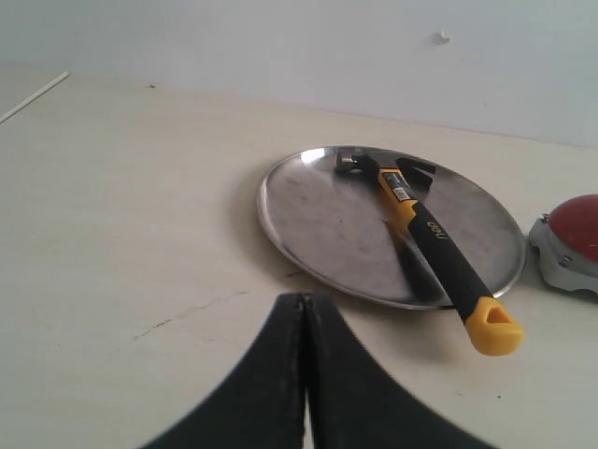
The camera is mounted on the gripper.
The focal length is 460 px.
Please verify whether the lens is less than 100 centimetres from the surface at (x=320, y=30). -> yes
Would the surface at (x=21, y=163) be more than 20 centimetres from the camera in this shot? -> yes
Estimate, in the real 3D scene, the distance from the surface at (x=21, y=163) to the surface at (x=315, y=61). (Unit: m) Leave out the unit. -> 0.382
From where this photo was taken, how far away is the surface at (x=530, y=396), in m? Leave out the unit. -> 0.317
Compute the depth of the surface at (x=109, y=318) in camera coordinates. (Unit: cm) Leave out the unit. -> 32.6
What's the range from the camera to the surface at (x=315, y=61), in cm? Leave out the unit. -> 64.1
